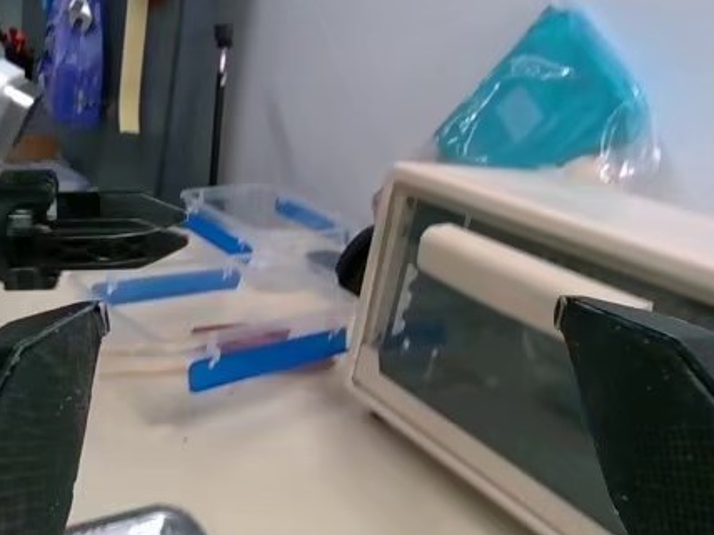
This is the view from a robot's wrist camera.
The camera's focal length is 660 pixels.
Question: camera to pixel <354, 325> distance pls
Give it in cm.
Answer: ~45.1 centimetres.

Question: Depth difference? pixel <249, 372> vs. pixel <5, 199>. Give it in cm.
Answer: ~10.0 centimetres.

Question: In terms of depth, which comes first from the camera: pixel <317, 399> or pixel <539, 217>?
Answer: Pixel <539, 217>.

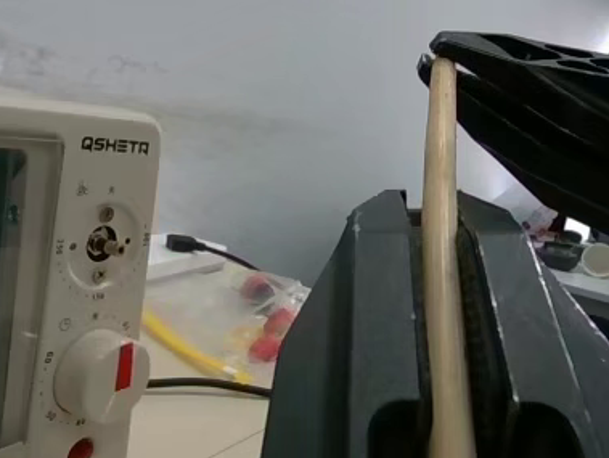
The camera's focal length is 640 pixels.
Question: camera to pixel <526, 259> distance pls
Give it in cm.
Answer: ~7.0 centimetres.

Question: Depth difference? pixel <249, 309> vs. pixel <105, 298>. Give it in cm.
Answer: ~35.3 centimetres.

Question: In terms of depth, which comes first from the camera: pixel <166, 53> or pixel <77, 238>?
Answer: Pixel <77, 238>.

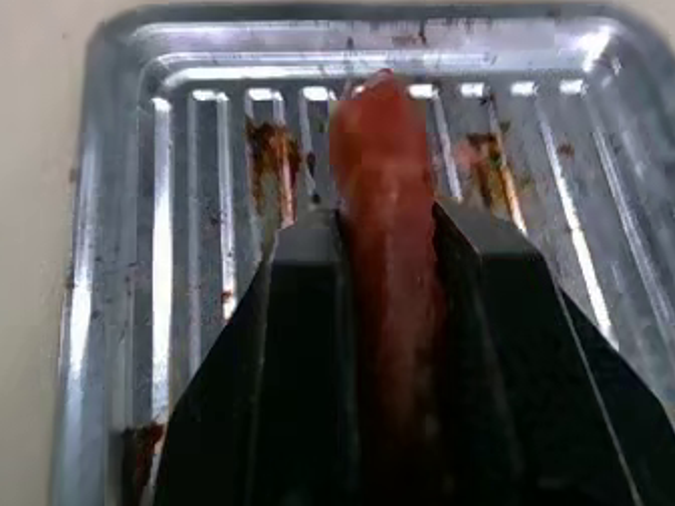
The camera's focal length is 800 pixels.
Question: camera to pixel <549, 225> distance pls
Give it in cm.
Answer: ~16.2 centimetres.

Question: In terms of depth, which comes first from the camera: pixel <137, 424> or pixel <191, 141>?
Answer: Pixel <137, 424>.

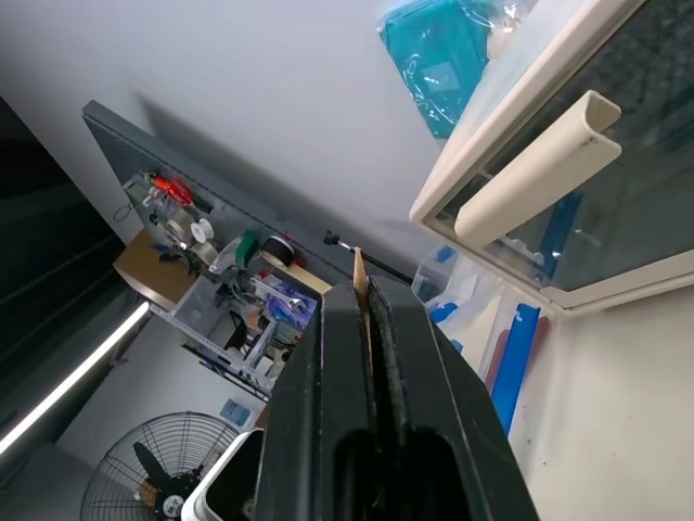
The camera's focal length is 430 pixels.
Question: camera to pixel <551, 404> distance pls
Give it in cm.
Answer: ~36.6 centimetres.

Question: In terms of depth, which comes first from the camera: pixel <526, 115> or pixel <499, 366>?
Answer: Pixel <526, 115>.

